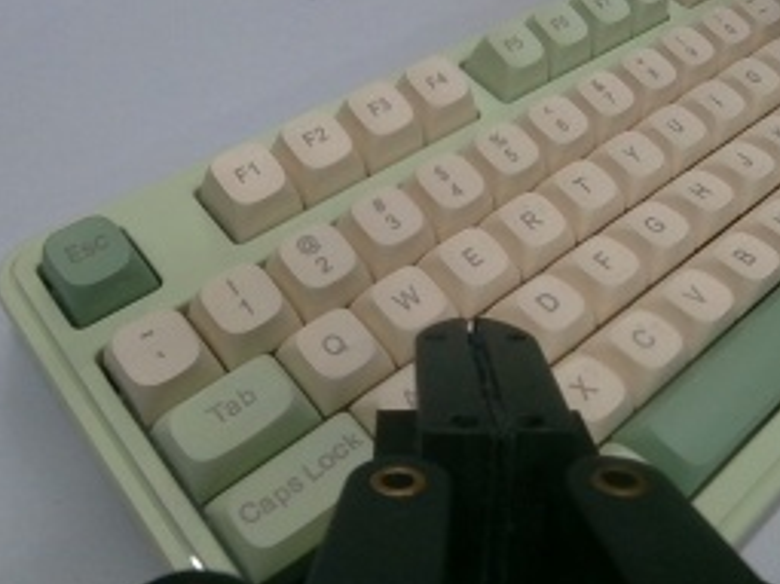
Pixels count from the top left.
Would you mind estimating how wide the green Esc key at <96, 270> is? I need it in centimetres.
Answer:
around 1.7 cm
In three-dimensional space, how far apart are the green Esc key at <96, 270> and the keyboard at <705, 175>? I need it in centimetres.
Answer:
around 14.6 cm
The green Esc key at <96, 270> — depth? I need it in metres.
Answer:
around 0.132 m
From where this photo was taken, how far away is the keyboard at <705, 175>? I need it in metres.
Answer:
around 0.169 m
